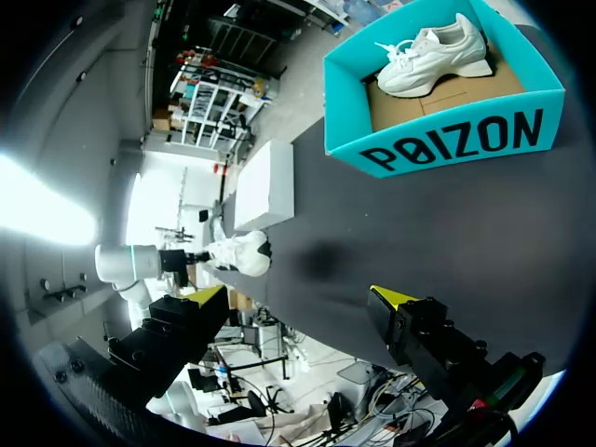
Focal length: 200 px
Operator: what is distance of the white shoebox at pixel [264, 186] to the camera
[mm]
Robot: 663 millimeters
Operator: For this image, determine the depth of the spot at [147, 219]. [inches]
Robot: 143.7 inches
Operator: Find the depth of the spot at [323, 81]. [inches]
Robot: 75.3 inches
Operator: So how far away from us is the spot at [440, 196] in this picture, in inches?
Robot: 11.2 inches
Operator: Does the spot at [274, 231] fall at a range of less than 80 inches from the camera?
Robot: yes
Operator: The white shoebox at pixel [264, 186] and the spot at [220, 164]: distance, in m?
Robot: 4.742 meters
